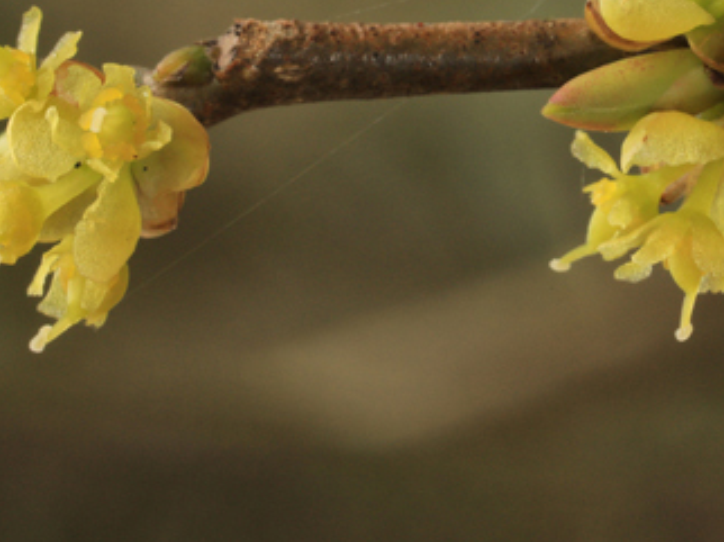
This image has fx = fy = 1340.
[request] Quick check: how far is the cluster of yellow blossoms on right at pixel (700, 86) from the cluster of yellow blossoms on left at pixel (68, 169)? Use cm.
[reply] Just about 2 centimetres.
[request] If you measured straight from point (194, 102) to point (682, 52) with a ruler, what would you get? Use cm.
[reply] I get 2 centimetres.
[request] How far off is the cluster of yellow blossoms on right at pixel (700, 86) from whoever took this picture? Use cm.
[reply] 5 centimetres, roughly.
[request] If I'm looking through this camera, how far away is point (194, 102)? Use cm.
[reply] The camera is 5 centimetres from point (194, 102).
